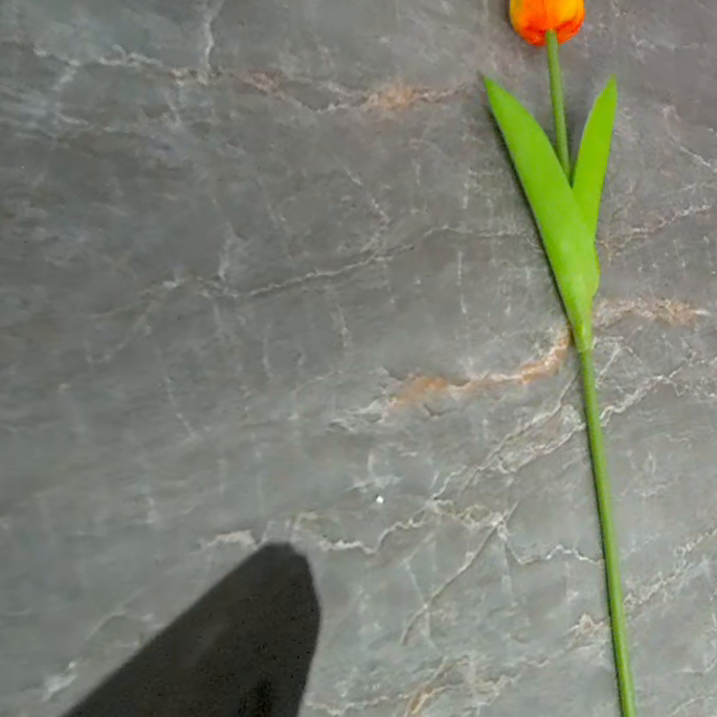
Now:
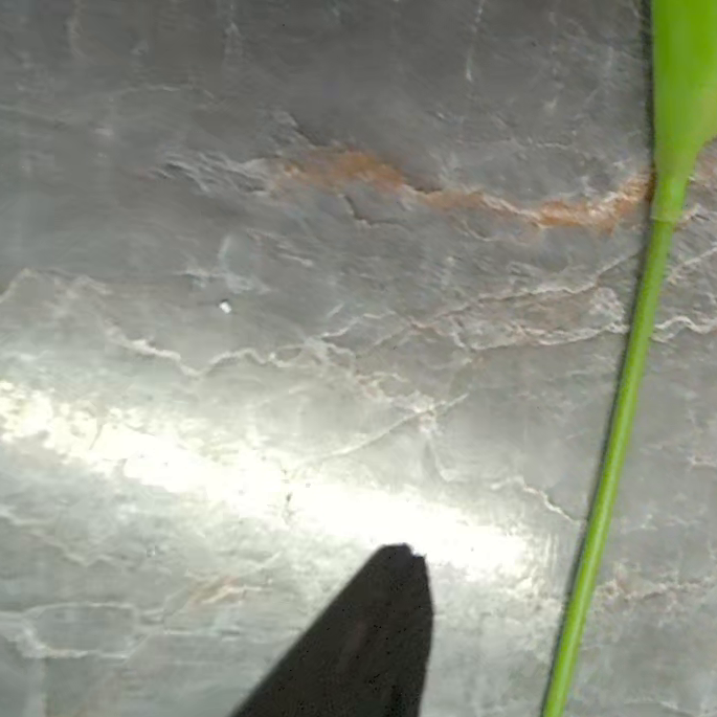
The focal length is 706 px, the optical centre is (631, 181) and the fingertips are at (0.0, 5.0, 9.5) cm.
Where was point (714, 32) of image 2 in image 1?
[581, 238]
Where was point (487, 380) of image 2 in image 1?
[524, 489]
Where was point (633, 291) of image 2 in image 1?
[581, 401]
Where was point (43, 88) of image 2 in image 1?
[258, 404]
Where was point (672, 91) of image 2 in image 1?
[568, 277]
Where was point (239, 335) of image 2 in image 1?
[390, 515]
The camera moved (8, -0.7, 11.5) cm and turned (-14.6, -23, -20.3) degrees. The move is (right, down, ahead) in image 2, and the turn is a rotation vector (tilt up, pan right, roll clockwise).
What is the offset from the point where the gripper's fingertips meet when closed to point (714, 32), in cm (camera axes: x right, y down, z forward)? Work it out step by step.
In image 1: (581, 238)
Lens distortion: small
With the camera's turn undone = (581, 238) rotated by (14.6, 23, 20.3) degrees = (885, 87)
Disparity in x = 885 - 714 = 171 px
Pixels from centre = 885 - 631 = 254 px
Depth = (focal length · move right - pixels from centre · move ahead) / disparity = (706 · 8 - 254 · 11.5) / 171 = (5648 - 2921) / 171 = 2727 / 171 = 15.9 cm
Right of the camera ≈ 1.9 cm
Down from the camera ≈ -3.2 cm
Offset = (right, down, depth) - fingertips = (1.9, -3.2, 15.9) - (0.0, 5.0, 9.5) = (1.9, -8.2, 6.4) cm
Would closing now pinch that exact spot? no
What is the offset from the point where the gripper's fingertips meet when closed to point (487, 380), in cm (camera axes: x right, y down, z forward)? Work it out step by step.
In image 1: (524, 489)
Lens distortion: small
With the camera's turn undone = (524, 489) rotated by (14.6, 23, 20.3) degrees = (741, 290)
Disparity in x = 741 - 487 = 254 px
Pixels from centre = 741 - 631 = 110 px
Depth = (focal length · move right - pixels from centre · move ahead) / disparity = (706 · 8 - 110 · 11.5) / 254 = (5648 - 1265) / 254 = 4383 / 254 = 17.3 cm
Right of the camera ≈ -3.6 cm
Down from the camera ≈ 4.6 cm
Offset = (right, down, depth) - fingertips = (-3.6, 4.6, 17.3) - (0.0, 5.0, 9.5) = (-3.6, -0.4, 7.8) cm
Would closing now pinch that exact spot? no
